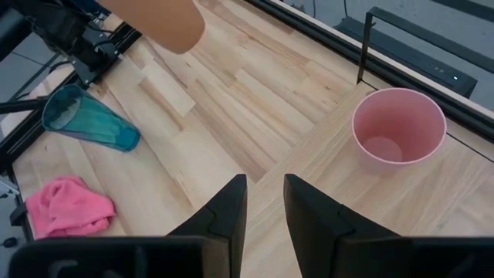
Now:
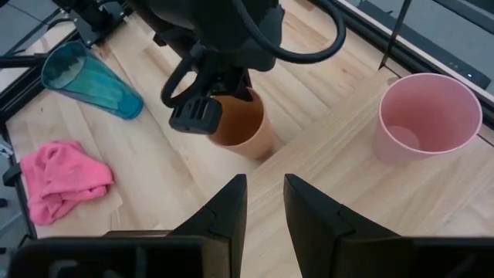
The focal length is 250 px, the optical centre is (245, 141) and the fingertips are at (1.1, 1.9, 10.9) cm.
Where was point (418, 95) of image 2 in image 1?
[389, 107]
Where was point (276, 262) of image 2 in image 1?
out of view
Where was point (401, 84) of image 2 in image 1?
[371, 99]
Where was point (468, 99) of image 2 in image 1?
[432, 108]
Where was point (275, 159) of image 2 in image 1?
[269, 177]
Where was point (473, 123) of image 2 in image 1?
[440, 131]
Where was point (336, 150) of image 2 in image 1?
[324, 164]
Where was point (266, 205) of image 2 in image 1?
[265, 222]
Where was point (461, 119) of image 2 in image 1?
[430, 128]
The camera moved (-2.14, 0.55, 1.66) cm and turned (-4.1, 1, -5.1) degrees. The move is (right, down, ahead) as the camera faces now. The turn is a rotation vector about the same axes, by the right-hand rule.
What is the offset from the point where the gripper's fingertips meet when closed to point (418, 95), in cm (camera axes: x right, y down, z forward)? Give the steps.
Same point in image 1: (389, 107)
Lens distortion: small
Corrected for the turn = (389, 107) rotated by (4.1, -1, 5.1) degrees = (388, 102)
Shift in x = 388 − 418 = -30 px
Pixels from centre = 388 − 245 = 143 px
Depth = (focal length × move right − pixels from centre × move ahead) / shift = (250 × (-2.14) − 143 × 1.66) / (-30) = (-535 − 237.38) / (-30) = -772.38 / (-30) = 25.7 cm
Right of the camera ≈ 18.1 cm
Down from the camera ≈ -4.8 cm
From the fingertips = (right, down, depth) − fingertips = (18.1, -4.8, 25.7) − (1.1, 1.9, 10.9) = (17.0, -6.7, 14.8) cm
Would the fingertips close on that exact spot? no
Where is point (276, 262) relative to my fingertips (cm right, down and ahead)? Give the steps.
Same point in image 1: out of view, so can't triangulate
Depth ≈ 32.2 cm
Right of the camera ≈ 4.1 cm
Down from the camera ≈ 15.7 cm
From the fingertips = (right, down, depth) − fingertips = (4.1, 15.7, 32.2) − (1.1, 1.9, 10.9) = (3.0, 13.8, 21.3) cm
Would the fingertips close on that exact spot? no
